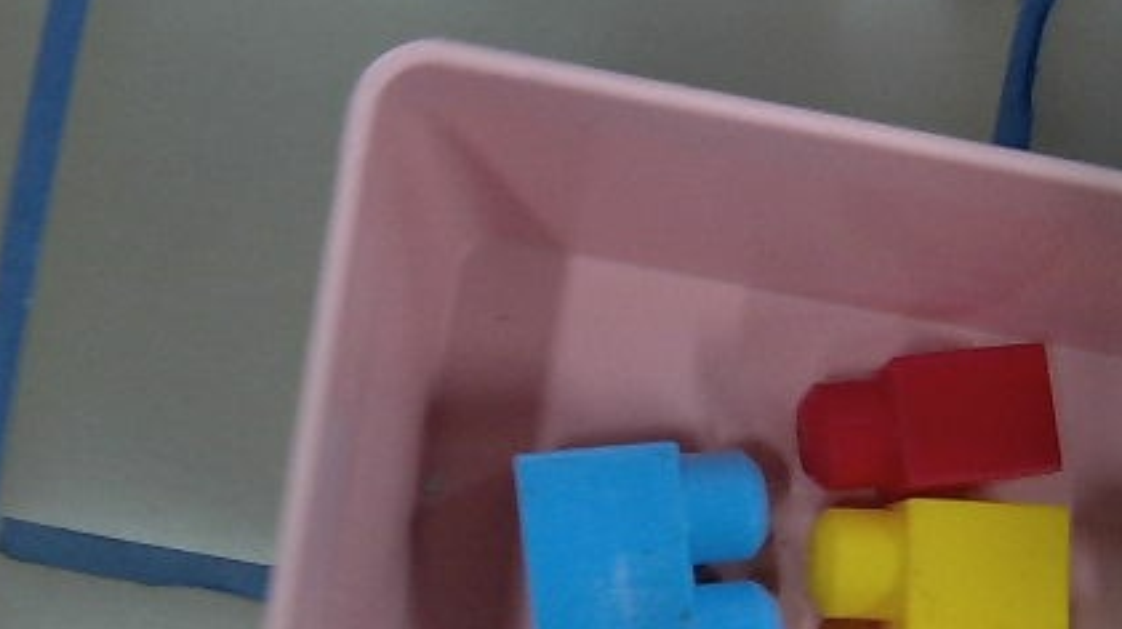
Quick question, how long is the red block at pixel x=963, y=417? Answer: 6.0 centimetres.
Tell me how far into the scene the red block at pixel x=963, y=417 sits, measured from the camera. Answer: 29.6 centimetres.
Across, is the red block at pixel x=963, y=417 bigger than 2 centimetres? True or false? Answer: True.
